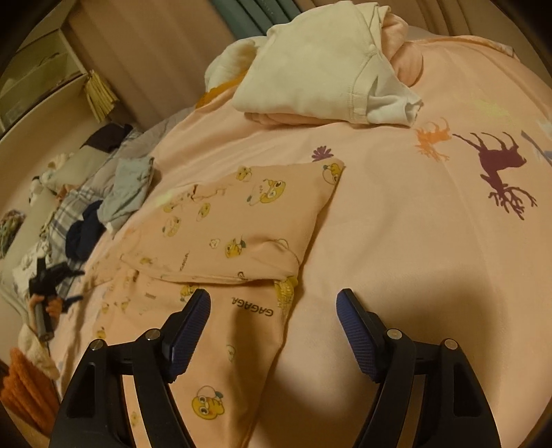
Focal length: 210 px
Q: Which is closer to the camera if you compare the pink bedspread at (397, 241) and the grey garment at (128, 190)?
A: Should be the pink bedspread.
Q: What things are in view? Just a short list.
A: Printed peach cloth, folded cream cloth, bedsheet, pile of clothes, curtain, black gripper fingers
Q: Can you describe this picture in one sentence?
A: Black gripper fingers are held over a peach printed cloth lying on a bed, with a folded cream cloth and a heap of other fabrics further back.
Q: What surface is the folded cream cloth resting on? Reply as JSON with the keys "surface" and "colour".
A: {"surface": "bed covered with a printed sheet", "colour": "peach"}
